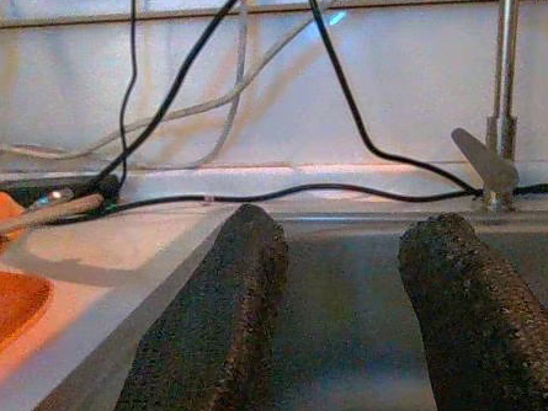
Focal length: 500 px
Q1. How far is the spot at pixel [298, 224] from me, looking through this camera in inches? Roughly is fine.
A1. 18 inches.

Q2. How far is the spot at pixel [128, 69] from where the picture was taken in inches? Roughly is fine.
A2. 21 inches.

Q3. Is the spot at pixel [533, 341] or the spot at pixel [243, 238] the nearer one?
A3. The spot at pixel [533, 341].

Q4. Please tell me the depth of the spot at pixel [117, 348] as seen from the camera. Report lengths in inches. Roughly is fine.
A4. 10 inches.

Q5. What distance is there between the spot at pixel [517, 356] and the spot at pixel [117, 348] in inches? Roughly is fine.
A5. 9 inches.

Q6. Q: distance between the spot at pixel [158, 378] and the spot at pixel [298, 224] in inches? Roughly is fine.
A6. 16 inches.

